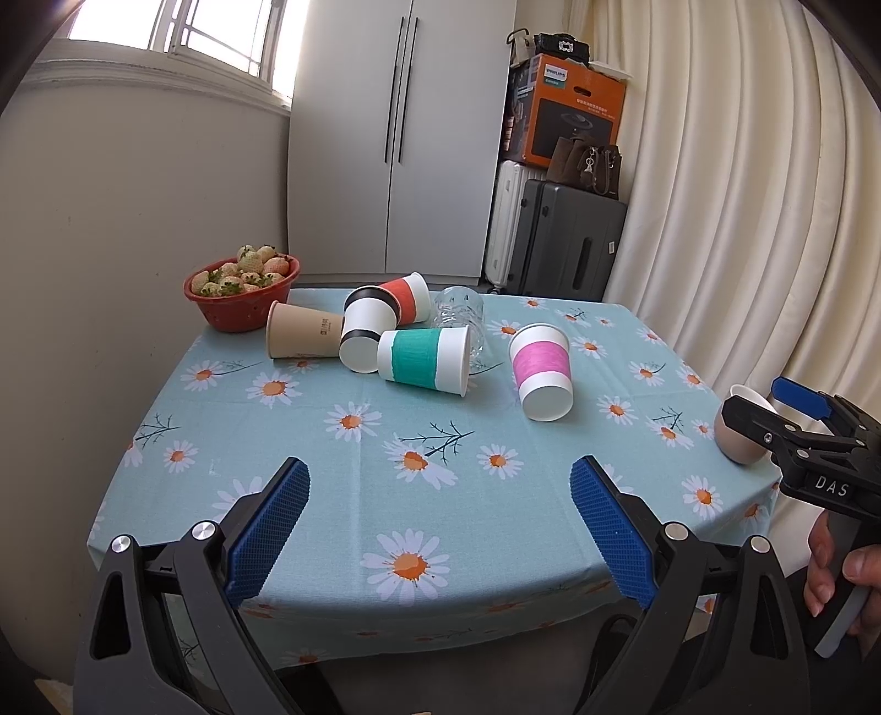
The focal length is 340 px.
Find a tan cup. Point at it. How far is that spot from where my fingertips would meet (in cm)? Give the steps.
Where the fingertips would meet: pixel (442, 457), depth ≈ 13.1 cm
Tan cup: pixel (298, 331), depth ≈ 36.1 cm
Forward = object depth − fingertip depth = 36.1 − 13.1 = 23.0 cm
Right of the fingertips ≈ -16.4 cm
Down from the fingertips ≈ -7.7 cm
Distance = √(forward² + right² + down²) = √(23.0² + (-16.4)² + (-7.7)²) = 29.3 cm
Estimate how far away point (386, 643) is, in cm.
26.8
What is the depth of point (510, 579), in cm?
20.5
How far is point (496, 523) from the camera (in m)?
0.246
